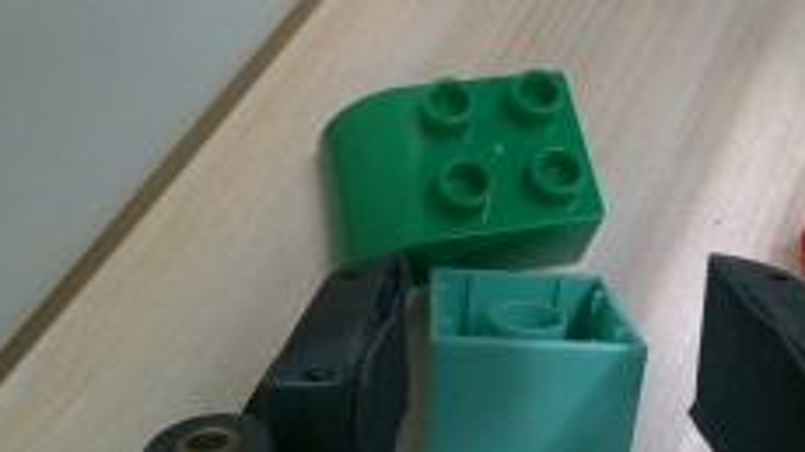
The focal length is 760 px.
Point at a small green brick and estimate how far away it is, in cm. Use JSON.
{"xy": [460, 176], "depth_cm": 13.1}
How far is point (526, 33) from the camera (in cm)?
17.0
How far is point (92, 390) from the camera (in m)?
0.129
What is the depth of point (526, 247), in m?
0.134
